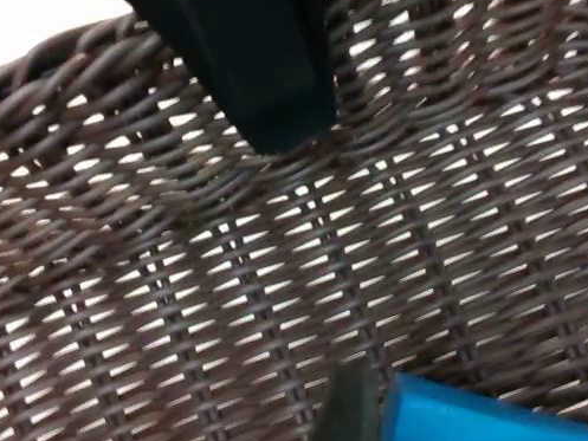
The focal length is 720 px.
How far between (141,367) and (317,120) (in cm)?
10.5

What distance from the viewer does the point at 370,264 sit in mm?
223

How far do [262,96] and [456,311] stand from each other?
3.87 inches

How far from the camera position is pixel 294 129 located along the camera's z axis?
0.164 metres

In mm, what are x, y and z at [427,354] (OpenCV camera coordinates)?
(39, 40, 212)

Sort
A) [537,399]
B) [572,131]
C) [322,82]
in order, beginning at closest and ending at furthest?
1. [322,82]
2. [537,399]
3. [572,131]

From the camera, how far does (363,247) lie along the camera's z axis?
0.740 feet

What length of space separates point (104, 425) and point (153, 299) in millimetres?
40

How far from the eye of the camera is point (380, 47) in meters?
0.187

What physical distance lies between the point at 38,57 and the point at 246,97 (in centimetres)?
5.5

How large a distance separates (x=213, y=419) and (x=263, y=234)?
0.194 ft

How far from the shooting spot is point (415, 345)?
0.700ft

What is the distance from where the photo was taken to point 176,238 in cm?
23.6

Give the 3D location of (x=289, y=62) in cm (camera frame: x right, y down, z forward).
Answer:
(-0.1, -3.3, 15.0)

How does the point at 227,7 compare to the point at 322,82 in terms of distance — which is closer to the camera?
the point at 227,7

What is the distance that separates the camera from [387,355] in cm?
21.4

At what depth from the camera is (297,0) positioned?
0.143m

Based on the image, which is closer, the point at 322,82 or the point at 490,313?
the point at 322,82

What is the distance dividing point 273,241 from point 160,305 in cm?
4.1

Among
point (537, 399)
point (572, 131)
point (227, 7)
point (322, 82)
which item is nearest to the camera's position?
point (227, 7)

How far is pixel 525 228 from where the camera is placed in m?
0.222

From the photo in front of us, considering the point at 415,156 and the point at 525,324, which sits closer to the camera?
the point at 525,324

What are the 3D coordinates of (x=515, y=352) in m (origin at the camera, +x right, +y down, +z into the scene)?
(0.064, 0.039, 0.209)
